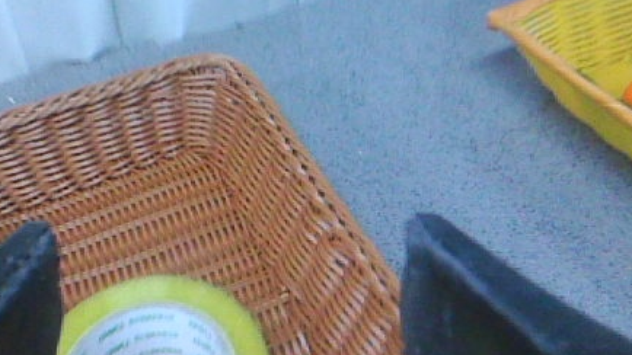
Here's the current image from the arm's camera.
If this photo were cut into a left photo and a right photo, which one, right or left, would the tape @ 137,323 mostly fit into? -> Left.
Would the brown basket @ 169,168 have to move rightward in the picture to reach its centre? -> Yes.
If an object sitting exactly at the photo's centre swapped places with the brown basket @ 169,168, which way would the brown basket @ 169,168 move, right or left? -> Right.
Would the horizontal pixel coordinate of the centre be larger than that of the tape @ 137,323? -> Yes.
